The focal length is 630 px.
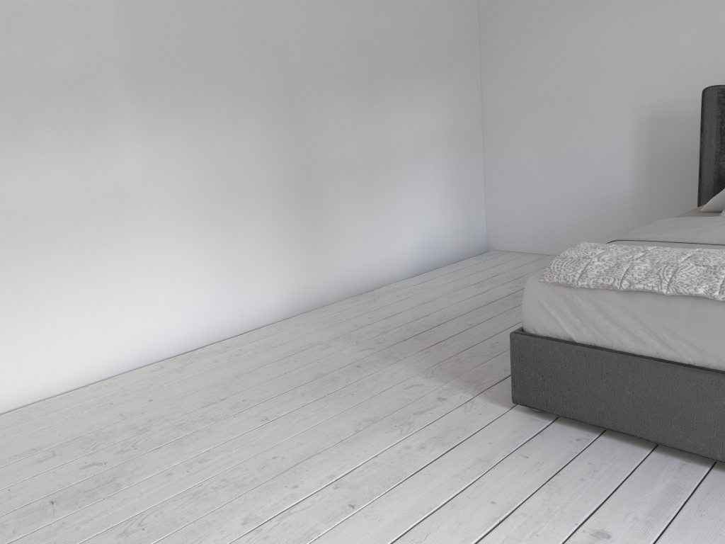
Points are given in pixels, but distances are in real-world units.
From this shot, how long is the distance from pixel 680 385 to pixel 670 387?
30 mm

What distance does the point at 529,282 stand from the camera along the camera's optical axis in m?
2.25

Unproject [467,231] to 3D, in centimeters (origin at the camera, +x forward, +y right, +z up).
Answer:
(515, 86, 31)

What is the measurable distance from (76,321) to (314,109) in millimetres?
1862

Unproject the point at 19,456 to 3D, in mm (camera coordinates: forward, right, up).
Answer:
(2335, -1276, -694)

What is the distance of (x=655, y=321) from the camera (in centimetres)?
190

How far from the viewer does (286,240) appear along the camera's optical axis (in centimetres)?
383

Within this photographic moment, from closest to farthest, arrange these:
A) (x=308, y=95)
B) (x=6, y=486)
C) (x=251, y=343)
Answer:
(x=6, y=486)
(x=251, y=343)
(x=308, y=95)

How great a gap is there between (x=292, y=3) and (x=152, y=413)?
2.45 meters

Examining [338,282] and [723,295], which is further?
[338,282]

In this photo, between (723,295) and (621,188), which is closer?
(723,295)

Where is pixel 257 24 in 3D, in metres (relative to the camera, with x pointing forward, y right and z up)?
(3.53, -0.59, 1.38)

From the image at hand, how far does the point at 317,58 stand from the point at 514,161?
1934 millimetres

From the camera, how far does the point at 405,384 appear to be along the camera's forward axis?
2.71 meters

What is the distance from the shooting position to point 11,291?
2.77 meters

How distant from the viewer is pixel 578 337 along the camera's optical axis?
83.7 inches

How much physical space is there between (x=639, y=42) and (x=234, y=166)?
2.79m

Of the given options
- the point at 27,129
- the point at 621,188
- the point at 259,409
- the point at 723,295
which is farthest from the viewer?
the point at 621,188

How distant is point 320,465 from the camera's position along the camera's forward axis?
2093 mm

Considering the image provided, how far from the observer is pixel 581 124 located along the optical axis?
4.56 m

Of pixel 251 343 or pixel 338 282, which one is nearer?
pixel 251 343

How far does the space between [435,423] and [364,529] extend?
25.9 inches

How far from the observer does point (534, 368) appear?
2260mm
